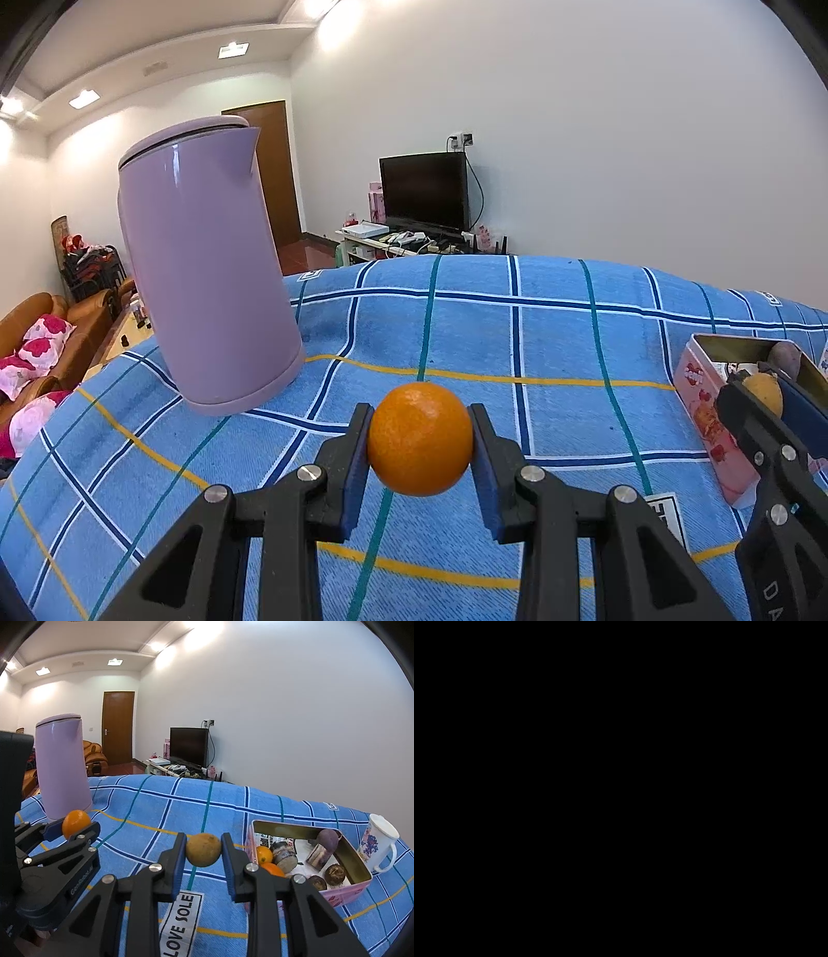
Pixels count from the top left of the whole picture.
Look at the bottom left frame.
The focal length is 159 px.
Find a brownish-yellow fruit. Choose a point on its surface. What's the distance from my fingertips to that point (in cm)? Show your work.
Where the fingertips would meet: at (203, 841), depth: about 12.9 cm
Brownish-yellow fruit: at (203, 850), depth: about 10.2 cm
Forward = object depth - fingertip depth = 10.2 - 12.9 = -2.7 cm
Right of the fingertips: about 0.0 cm
Down from the fingertips: about -0.2 cm
Straight-line distance = sqrt(forward^2 + right^2 + down^2) = sqrt((-2.7)^2 + 0.0^2 + (-0.2)^2) = 2.7 cm
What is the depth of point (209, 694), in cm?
162.2
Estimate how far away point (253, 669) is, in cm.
111.1
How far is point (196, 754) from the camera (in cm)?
181.3
